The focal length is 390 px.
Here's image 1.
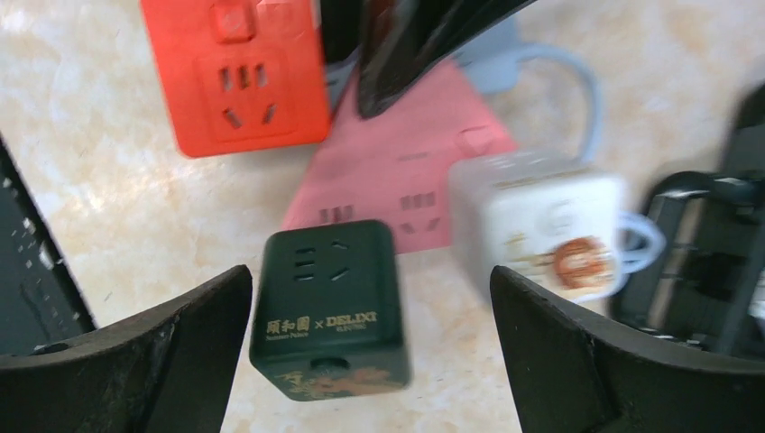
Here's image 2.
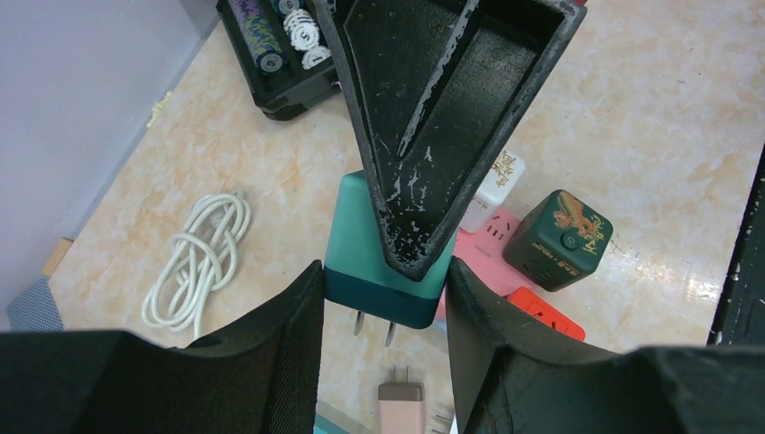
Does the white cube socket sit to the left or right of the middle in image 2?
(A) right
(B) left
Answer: (A)
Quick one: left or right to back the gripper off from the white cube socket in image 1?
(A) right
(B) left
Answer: (B)
